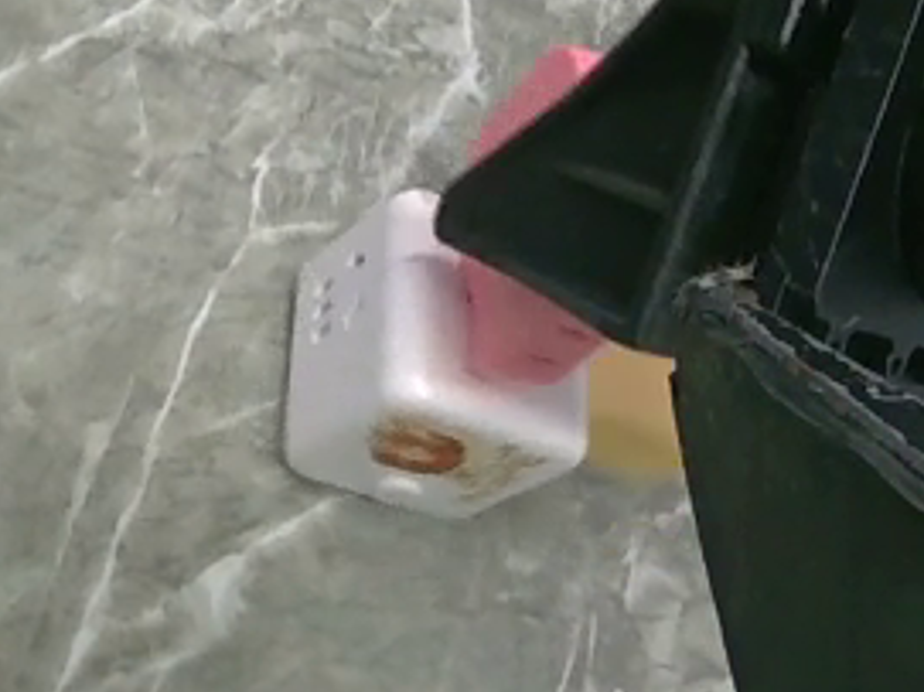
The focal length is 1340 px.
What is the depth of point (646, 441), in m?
0.338
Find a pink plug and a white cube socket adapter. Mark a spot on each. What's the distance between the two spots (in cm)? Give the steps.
Pink plug: at (523, 342), depth ≈ 29.3 cm
White cube socket adapter: at (386, 410), depth ≈ 29.2 cm
Offset in the image plane ≈ 3.3 cm
Depth offset = 29.3 - 29.2 = 0.1 cm
Total distance = √(offset in the image plane² + depth offset²) = √(3.3² + 0.1²) = 3.3 cm
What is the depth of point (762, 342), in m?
0.121
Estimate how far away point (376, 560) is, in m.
0.331
